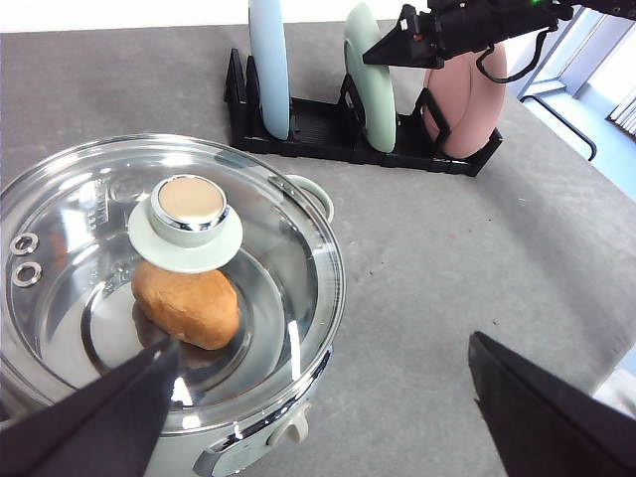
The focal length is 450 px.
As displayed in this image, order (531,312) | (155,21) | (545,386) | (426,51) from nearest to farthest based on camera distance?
(545,386)
(426,51)
(531,312)
(155,21)

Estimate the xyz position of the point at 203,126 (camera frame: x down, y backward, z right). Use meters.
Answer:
(-0.153, -0.624, -0.176)

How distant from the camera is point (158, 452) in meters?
0.260

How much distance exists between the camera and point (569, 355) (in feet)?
1.878

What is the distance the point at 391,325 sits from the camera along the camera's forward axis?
1.685 ft

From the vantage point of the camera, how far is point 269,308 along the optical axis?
430 mm

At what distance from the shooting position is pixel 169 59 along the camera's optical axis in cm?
69.8

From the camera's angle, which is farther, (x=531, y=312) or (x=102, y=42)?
(x=102, y=42)

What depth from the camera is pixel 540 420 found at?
0.299ft

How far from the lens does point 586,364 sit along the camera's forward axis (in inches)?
22.57

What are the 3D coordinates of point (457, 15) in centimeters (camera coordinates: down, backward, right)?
(-24.0, -49.0, 13.7)

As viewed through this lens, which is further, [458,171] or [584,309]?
[458,171]

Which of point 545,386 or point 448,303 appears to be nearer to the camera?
point 545,386

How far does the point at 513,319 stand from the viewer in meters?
0.580

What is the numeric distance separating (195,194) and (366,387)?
0.275m

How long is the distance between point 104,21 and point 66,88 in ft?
0.576

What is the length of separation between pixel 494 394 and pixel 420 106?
708 mm

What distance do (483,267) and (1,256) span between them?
1.772 ft

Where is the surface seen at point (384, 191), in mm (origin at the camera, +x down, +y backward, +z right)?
(-68, -662, 78)

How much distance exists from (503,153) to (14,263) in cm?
78.4

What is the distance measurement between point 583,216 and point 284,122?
0.559 metres

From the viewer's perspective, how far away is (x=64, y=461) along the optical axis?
7.7 cm

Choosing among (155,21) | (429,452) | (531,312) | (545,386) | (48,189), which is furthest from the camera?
(155,21)
